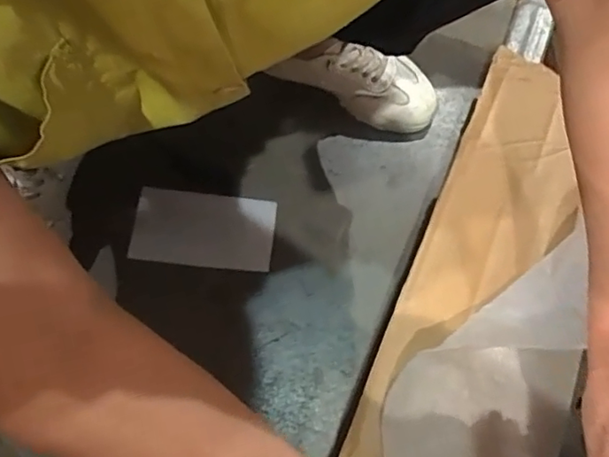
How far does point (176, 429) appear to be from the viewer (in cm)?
25.1

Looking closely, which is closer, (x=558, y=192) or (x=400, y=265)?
(x=558, y=192)

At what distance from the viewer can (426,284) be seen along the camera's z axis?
44.7 centimetres

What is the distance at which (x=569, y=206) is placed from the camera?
480 millimetres

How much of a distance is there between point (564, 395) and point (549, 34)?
0.345 m

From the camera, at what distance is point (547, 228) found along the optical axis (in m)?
0.476

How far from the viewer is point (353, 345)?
0.560 meters

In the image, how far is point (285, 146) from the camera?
643 millimetres

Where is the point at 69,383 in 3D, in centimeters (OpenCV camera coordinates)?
(-9.7, 6.4, 23.4)

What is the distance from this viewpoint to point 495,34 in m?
0.685

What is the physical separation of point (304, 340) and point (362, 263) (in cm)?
10.1

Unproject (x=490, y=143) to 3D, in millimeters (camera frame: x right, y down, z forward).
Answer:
(164, -74, 498)

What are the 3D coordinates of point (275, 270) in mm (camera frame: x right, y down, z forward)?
(-30, 43, 583)

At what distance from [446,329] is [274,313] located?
0.640ft

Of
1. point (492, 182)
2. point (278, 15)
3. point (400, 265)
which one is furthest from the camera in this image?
point (400, 265)

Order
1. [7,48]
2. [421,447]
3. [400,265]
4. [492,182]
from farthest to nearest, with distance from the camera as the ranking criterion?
1. [400,265]
2. [492,182]
3. [421,447]
4. [7,48]

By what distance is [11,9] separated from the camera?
0.194 metres

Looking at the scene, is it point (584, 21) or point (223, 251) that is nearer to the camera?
point (584, 21)

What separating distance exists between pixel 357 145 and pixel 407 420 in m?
0.336

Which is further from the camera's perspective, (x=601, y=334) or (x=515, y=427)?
(x=515, y=427)

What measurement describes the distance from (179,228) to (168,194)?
0.040 metres

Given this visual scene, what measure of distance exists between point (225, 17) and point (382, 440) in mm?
300

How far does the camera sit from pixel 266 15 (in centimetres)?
25.3
